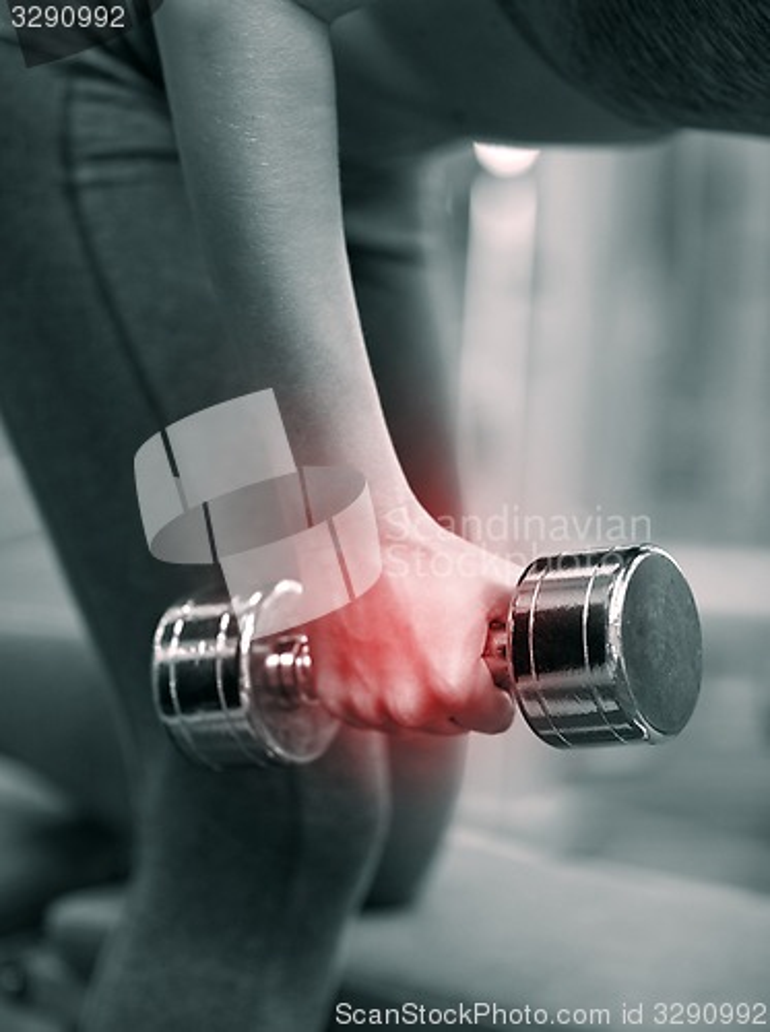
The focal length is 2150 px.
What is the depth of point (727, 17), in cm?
88.1
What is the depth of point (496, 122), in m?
1.062
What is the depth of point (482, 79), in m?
1.021
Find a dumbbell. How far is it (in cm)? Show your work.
Position in the image: (541, 657)
Edge pixels: (153, 690), (698, 640)
Size in the image = √((698 − 153)² + (690 − 640)²) = 547 px
Actual size ≈ 23.0 cm
Distance from the camera = focal length × actual size ÷ size in the image = 2150 × 23.0 ÷ 547 = 90.4 cm
